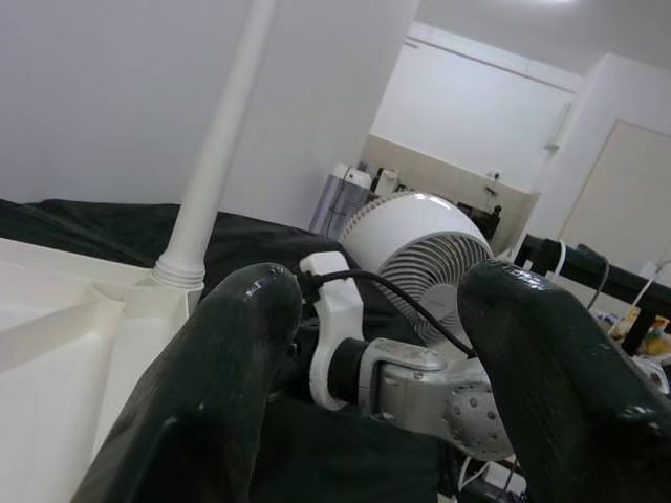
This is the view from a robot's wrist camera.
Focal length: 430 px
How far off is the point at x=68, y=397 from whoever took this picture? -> 24.3 cm
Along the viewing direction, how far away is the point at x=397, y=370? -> 29.3 cm
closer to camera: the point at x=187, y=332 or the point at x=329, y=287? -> The point at x=187, y=332
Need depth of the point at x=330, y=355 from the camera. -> 31.0 cm
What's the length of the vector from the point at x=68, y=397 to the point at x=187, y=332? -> 23.0 cm
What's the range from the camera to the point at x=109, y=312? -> 32.9 cm
